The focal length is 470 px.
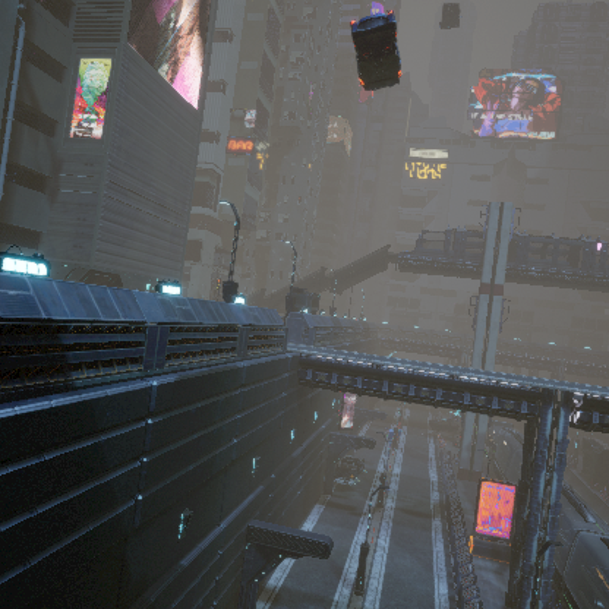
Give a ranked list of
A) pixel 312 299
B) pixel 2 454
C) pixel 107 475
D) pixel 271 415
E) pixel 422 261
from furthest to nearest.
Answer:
1. pixel 422 261
2. pixel 312 299
3. pixel 271 415
4. pixel 107 475
5. pixel 2 454

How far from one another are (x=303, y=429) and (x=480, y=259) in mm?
27472

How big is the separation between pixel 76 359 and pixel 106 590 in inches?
226

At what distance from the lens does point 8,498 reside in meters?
7.86

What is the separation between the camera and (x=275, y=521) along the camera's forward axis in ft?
80.4

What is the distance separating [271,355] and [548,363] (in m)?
59.4

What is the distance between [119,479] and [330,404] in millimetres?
27189

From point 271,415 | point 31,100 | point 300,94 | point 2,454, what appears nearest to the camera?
point 2,454

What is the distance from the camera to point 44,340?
8828 mm

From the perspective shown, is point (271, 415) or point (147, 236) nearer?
point (271, 415)

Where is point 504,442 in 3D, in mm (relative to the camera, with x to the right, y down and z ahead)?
(18993, 13098, 43248)

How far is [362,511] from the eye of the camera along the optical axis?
34586 millimetres

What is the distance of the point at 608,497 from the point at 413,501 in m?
20.2

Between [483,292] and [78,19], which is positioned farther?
[483,292]

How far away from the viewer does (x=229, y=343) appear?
1689 centimetres

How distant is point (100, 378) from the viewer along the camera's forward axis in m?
10.4

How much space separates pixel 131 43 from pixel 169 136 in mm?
36891

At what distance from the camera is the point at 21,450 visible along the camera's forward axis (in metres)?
8.00

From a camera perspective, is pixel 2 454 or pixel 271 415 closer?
pixel 2 454

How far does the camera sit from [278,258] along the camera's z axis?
7379cm

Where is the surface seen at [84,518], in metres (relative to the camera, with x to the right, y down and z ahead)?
(-4.44, 4.36, 9.73)

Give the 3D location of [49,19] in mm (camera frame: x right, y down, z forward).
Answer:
(-12927, -14495, 24693)

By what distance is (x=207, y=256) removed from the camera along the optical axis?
184ft
